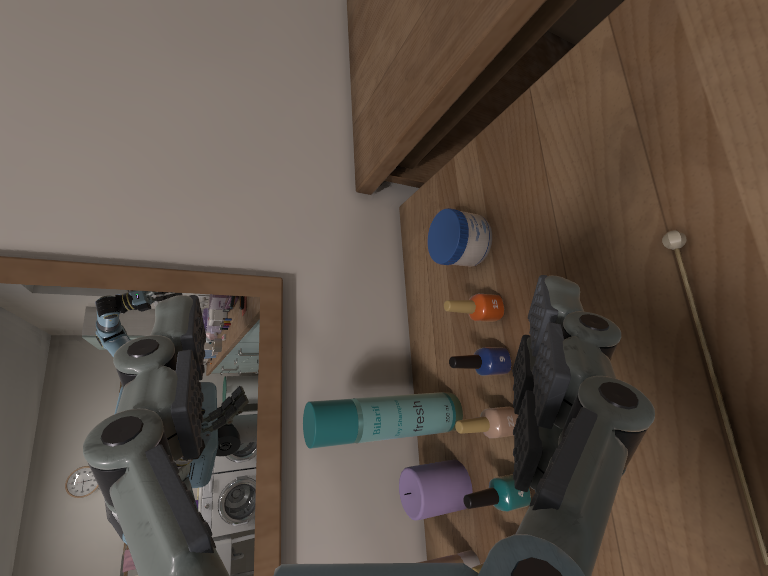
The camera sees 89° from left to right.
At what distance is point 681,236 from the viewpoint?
272 mm

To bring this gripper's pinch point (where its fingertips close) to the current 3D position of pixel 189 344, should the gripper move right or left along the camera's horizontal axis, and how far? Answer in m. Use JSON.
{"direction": "left", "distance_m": 0.053}

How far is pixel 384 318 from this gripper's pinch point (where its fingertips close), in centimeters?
45.8

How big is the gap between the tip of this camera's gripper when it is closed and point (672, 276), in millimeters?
257

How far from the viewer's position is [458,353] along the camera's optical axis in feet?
1.63

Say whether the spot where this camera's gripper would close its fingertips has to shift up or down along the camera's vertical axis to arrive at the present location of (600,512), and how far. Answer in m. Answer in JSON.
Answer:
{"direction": "down", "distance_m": 0.026}

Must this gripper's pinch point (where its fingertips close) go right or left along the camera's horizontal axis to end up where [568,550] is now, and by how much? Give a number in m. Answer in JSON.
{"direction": "right", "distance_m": 0.035}

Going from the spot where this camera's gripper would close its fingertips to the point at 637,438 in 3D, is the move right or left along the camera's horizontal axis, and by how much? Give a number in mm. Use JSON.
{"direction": "right", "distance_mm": 59}

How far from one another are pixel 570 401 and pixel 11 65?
0.68m

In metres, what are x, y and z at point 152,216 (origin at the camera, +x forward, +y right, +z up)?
(0.491, -0.292, 0.090)

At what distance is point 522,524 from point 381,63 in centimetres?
63.2

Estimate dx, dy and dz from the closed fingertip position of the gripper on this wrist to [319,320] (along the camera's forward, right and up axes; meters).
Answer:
(0.408, -0.086, -0.034)

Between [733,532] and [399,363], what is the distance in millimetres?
402

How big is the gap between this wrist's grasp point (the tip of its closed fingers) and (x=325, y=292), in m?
0.43

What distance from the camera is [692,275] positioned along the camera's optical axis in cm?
27.2

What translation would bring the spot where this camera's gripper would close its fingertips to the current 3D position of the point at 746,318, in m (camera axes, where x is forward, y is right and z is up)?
(0.099, 0.233, -0.007)

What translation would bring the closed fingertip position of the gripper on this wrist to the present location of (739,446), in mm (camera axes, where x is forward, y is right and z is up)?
(98, 228, -86)

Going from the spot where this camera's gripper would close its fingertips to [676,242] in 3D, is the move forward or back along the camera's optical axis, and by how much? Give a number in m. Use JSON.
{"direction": "forward", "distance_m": 0.128}

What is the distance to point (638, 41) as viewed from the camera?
0.32 m

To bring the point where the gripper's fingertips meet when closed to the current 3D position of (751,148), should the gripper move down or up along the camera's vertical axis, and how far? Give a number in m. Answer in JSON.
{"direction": "up", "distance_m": 0.101}
